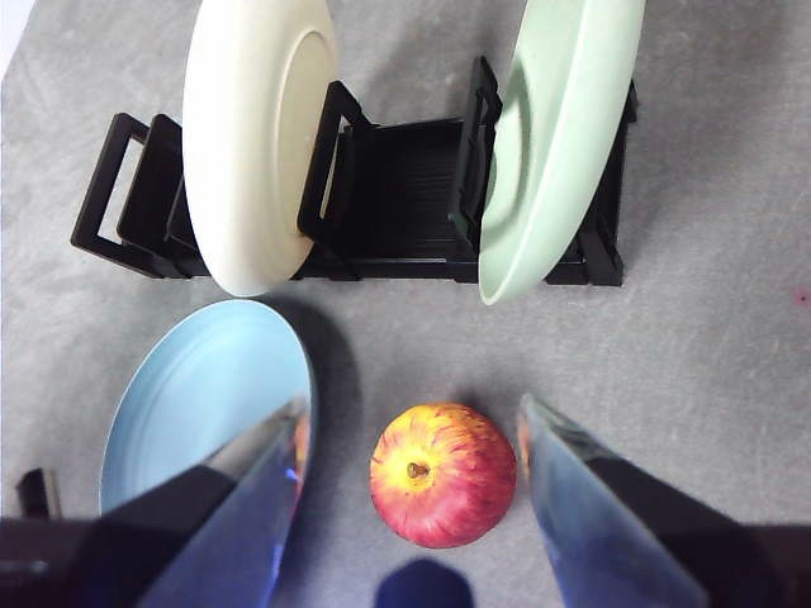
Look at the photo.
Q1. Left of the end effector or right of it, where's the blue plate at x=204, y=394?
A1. left

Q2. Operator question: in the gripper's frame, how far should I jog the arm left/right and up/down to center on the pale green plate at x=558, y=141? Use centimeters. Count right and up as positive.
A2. 5, 5

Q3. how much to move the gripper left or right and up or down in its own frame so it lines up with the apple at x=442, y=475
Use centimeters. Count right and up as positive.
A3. 1, -10

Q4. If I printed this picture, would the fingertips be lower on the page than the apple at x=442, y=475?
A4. no

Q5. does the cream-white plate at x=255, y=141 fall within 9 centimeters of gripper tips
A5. no

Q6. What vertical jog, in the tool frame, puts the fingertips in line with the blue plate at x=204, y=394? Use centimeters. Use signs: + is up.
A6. -15

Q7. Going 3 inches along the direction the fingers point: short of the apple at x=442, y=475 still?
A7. yes

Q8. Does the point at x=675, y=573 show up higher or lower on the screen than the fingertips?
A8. lower

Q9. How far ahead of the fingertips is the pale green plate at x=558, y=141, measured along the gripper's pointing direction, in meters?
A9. 0.08

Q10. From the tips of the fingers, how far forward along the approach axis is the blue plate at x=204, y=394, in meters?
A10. 0.27

